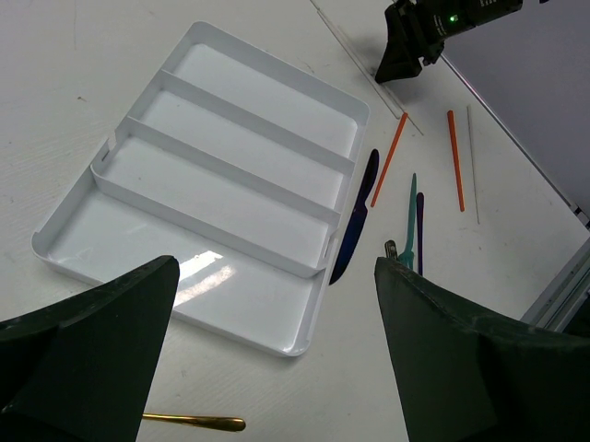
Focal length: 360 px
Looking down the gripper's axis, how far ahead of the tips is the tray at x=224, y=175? Roughly 234mm.
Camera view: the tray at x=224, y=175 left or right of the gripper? Left.
